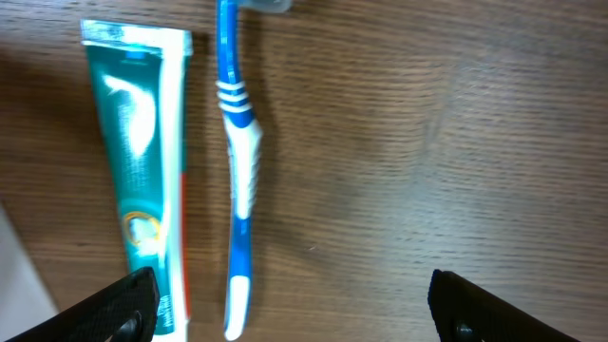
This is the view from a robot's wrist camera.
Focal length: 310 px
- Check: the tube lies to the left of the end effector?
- Yes
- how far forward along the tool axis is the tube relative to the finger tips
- 0.029 metres
